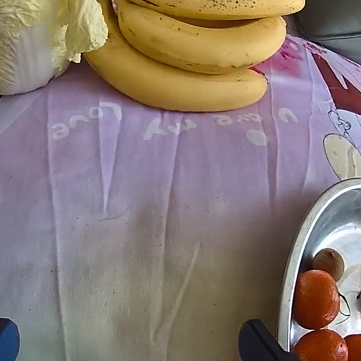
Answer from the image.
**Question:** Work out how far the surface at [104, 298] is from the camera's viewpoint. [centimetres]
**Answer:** 15 cm

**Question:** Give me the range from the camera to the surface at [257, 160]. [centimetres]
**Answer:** 22 cm

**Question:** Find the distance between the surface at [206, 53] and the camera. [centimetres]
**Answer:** 20 cm

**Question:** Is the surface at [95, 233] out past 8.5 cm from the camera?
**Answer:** yes

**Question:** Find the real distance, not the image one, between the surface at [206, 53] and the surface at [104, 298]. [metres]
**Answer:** 0.18 m

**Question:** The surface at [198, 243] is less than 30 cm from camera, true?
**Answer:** yes

